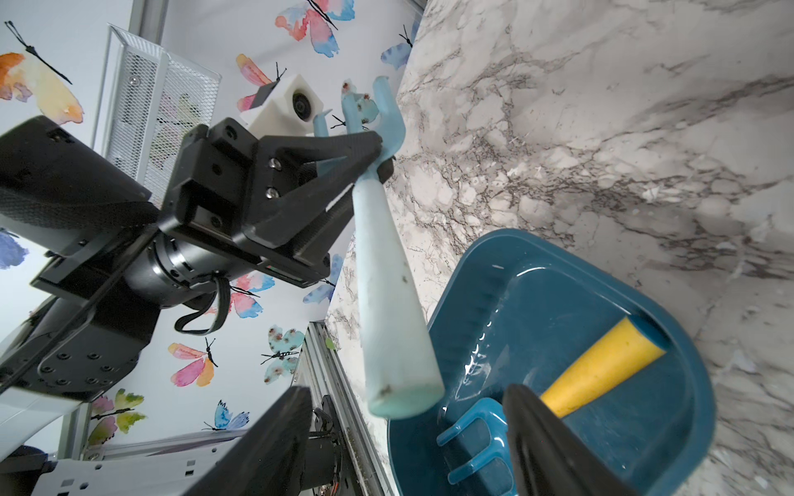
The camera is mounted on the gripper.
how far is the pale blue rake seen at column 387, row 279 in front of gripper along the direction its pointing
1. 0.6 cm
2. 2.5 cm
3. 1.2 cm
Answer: 2
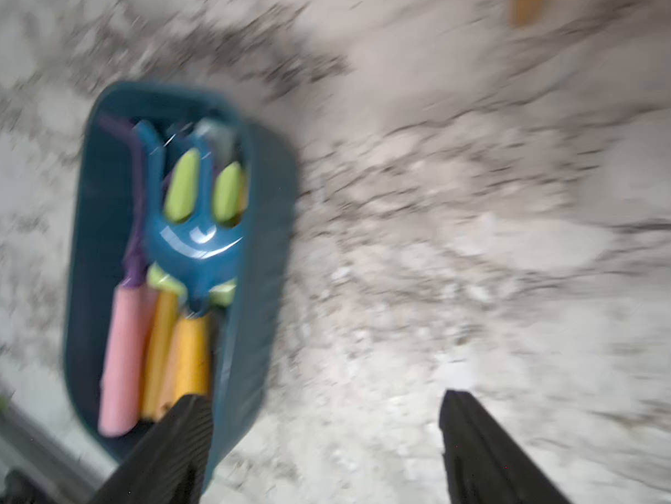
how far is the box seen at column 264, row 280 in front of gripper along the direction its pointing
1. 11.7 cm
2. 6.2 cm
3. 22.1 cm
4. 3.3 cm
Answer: 1
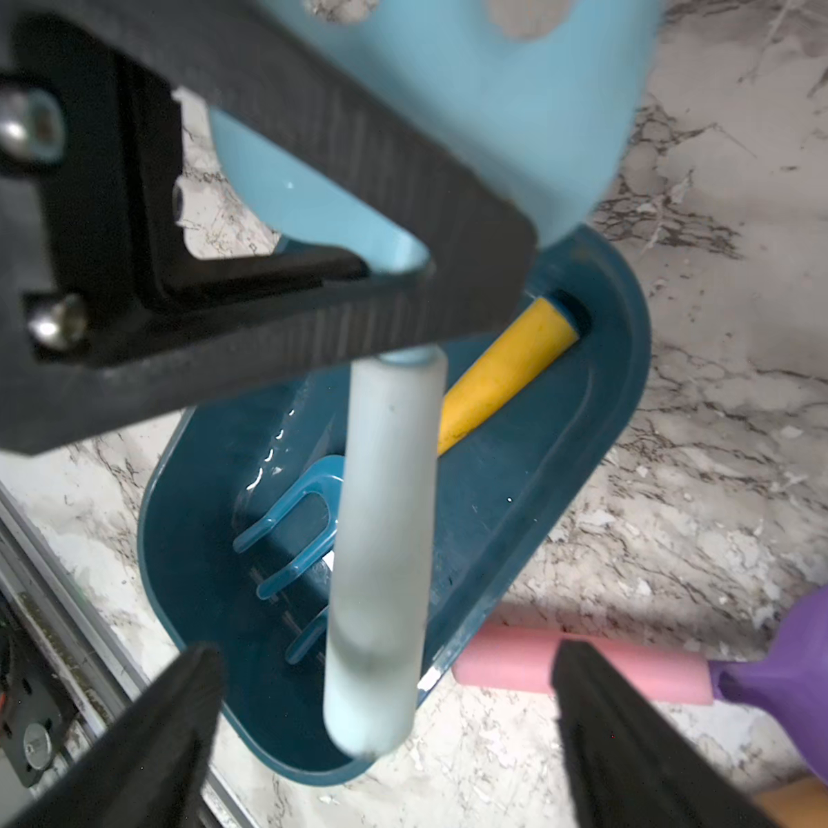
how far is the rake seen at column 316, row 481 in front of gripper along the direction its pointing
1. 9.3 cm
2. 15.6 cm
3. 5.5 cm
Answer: 2
